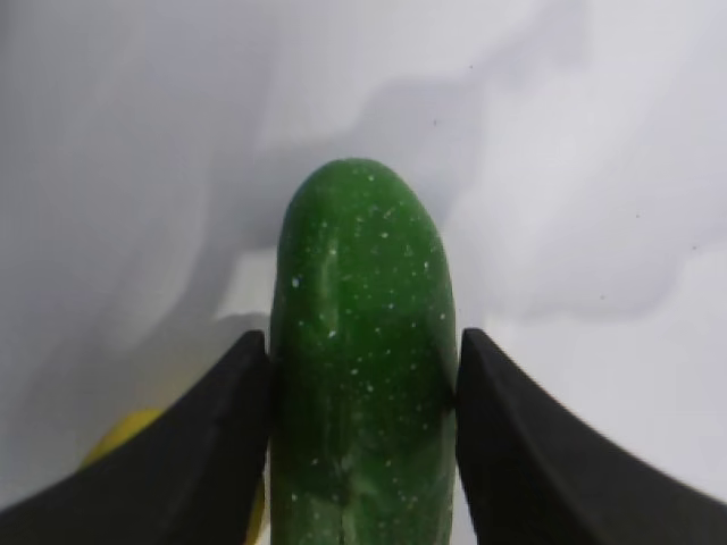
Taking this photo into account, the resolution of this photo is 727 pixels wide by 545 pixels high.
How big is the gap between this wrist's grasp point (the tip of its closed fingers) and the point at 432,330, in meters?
0.018

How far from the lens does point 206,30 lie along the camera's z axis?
155 mm

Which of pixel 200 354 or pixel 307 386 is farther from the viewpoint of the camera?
pixel 200 354

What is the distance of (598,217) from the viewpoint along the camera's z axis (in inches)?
6.35

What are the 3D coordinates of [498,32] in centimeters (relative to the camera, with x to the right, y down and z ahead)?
(3.7, -6.2, 15.8)

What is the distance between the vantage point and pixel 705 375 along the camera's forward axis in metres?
0.165

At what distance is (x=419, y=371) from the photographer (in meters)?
0.120

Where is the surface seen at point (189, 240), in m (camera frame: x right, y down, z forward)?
(-0.049, -0.003, 0.156)

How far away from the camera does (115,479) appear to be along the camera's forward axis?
0.069m

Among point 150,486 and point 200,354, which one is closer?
point 150,486

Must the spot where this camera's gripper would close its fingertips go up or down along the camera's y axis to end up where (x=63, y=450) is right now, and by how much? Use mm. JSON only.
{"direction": "down", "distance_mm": 30}

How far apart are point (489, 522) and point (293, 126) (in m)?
0.110

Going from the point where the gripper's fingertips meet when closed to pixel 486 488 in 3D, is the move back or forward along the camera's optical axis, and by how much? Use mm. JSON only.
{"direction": "back", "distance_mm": 28}

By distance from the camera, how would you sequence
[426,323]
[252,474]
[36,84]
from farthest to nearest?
[36,84] → [426,323] → [252,474]

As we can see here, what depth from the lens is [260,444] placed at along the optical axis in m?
0.102

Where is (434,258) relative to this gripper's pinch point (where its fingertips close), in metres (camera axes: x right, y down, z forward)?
(0.017, -0.024, 0.004)

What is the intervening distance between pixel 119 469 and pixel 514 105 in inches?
5.27

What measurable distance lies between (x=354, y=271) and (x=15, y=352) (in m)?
0.104

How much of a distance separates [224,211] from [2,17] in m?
0.079

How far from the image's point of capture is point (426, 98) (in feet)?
0.520

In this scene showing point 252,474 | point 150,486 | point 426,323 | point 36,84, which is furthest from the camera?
point 36,84

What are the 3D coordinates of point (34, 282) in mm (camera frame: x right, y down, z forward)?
(-91, 8, 154)

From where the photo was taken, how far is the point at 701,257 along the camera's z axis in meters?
0.163

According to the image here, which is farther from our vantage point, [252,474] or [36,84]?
[36,84]

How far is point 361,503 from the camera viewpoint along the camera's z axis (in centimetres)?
11.6

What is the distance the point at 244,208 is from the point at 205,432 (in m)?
0.085

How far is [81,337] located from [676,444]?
0.173 m
